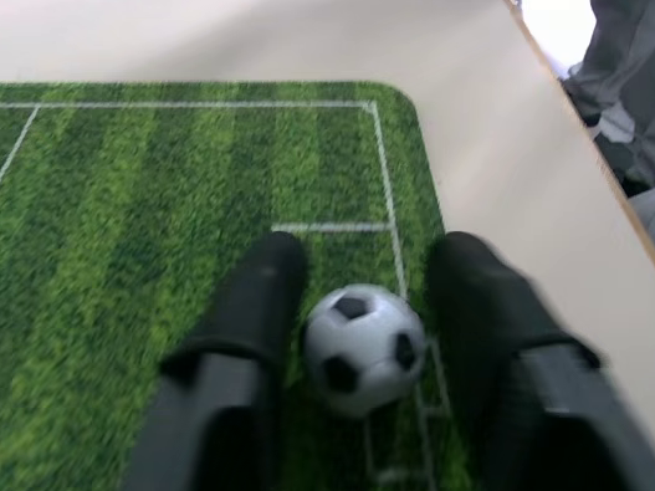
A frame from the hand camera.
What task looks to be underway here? The gripper seems to be picking up or placing the toy ball on the pitch mat.
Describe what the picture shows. Two dark gripper fingers sit on either side of a small black-and-white soccer ball over a green mat printed like a soccer pitch, on a pale table.
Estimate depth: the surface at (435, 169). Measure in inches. roughly 5.5 in
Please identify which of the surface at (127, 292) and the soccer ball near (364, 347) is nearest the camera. the soccer ball near (364, 347)
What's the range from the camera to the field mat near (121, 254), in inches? roughly 4.6 in
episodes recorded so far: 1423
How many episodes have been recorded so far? 1423 episodes
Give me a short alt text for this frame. Gripper around a mini soccer ball
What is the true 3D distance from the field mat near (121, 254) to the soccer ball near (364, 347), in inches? roughly 2.7 in
